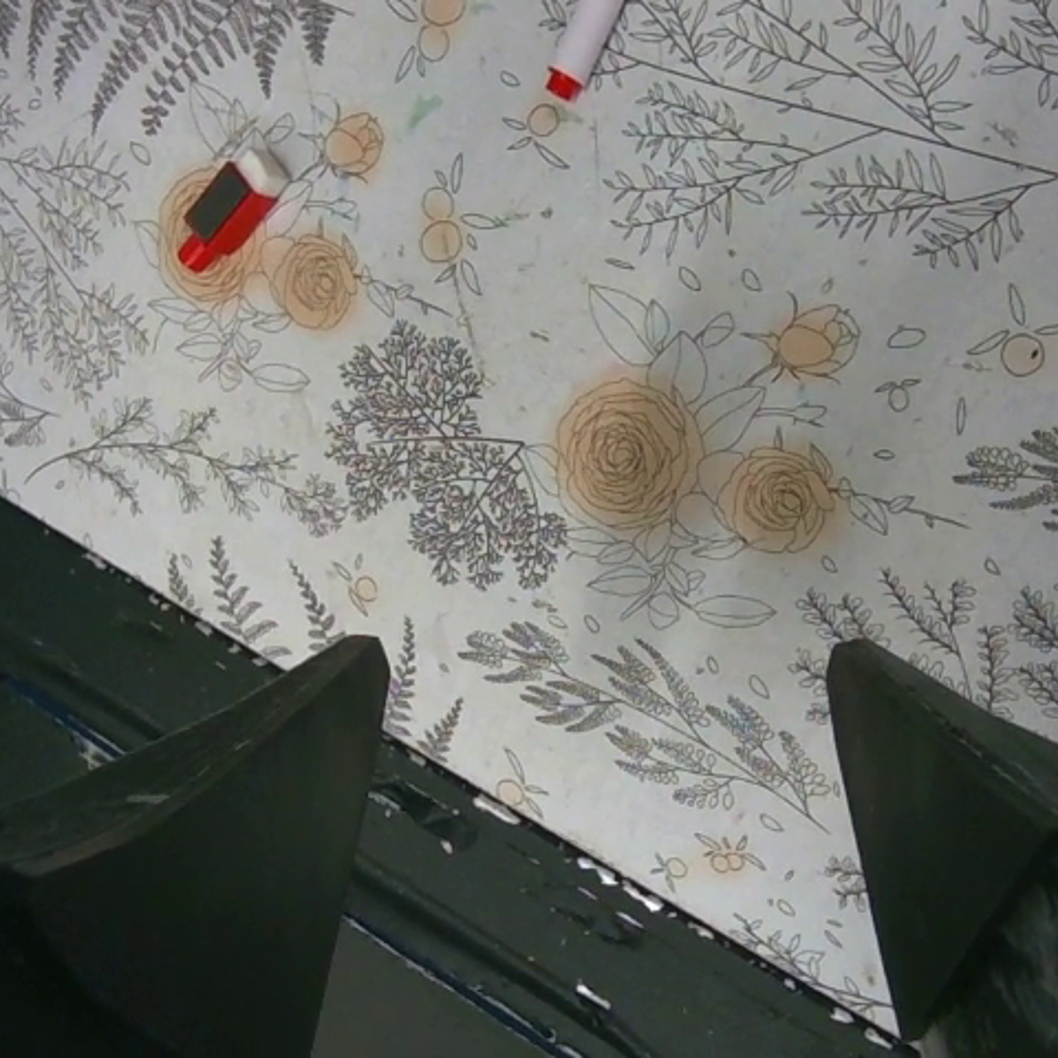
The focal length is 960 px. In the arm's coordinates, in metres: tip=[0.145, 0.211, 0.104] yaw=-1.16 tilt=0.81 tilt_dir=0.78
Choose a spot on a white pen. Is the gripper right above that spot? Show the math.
White pen: pixel (558, 87)
Going straight down, the gripper lands at: (750, 563)
Gap right in the image ≈ -0.048 m
Gap up in the image ≈ 0.118 m
Image right, in the arm's axes = (cos(yaw), sin(yaw)) = (cos(-1.16), sin(-1.16)) = (0.399, -0.917)
Image up, in the arm's axes = (-sin(yaw), cos(yaw)) = (0.917, 0.399)
Move = gap right × image right + gap up × image up = -0.048 × (0.399, -0.917) + 0.118 × (0.917, 0.399) = (0.089, 0.091) m
Goal = tip + move = (0.145, 0.211) + (0.089, 0.091) = (0.234, 0.302) m
Distance to move = √(0.089² + 0.091²) = 0.127 m
Lined up (within 0.02 m)? 0.127 ≥ 0.02, so no
